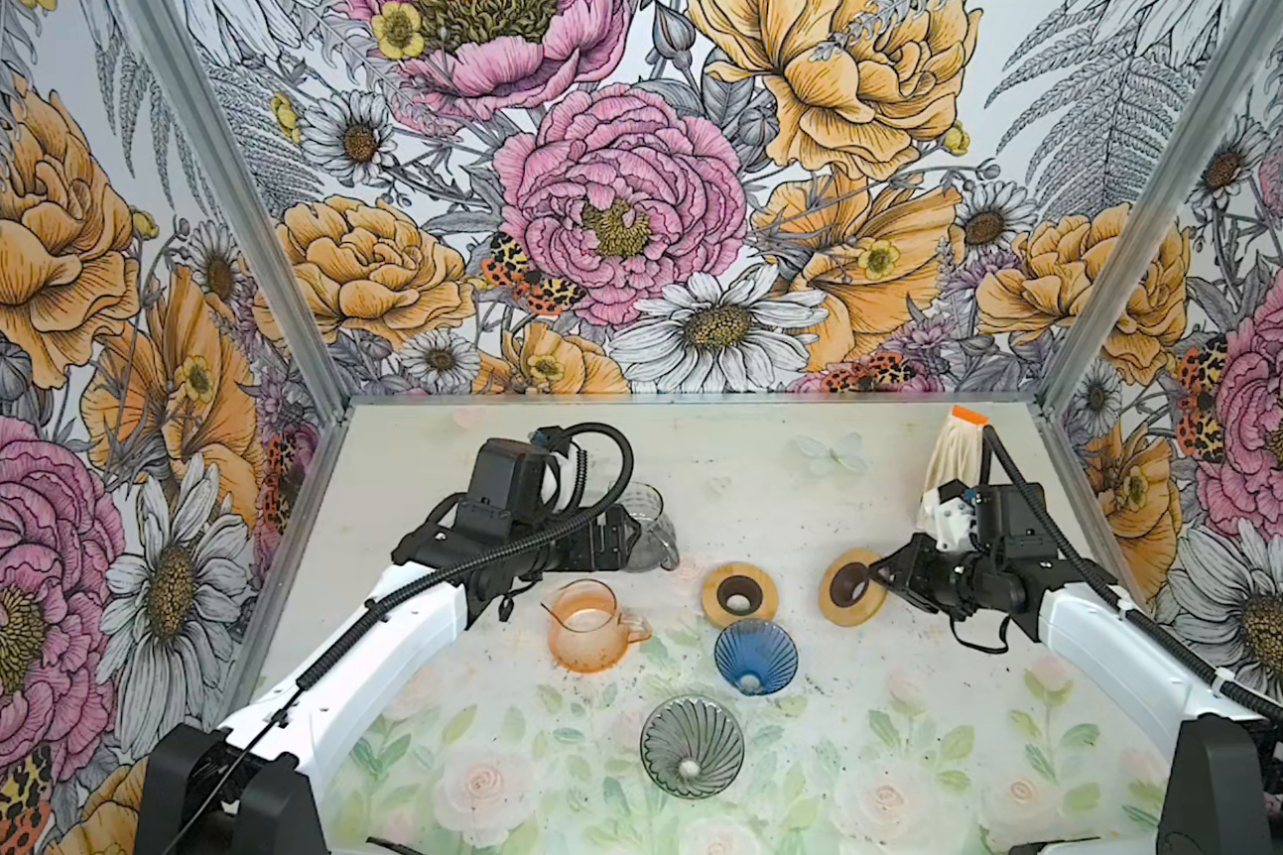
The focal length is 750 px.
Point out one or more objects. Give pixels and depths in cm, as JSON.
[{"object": "blue glass dripper", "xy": [747, 652], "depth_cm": 90.9}]
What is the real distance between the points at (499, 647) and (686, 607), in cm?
24.5
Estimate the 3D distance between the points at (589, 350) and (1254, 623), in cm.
94.1
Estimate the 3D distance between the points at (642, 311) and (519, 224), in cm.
22.3
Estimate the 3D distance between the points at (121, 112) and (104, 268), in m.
0.170
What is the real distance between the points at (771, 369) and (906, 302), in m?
0.233
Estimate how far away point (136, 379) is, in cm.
80.7
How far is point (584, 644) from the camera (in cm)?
96.1
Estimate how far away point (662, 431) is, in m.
1.207
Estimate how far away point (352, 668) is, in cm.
49.2
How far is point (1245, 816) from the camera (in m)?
0.431
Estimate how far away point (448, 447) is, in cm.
118.2
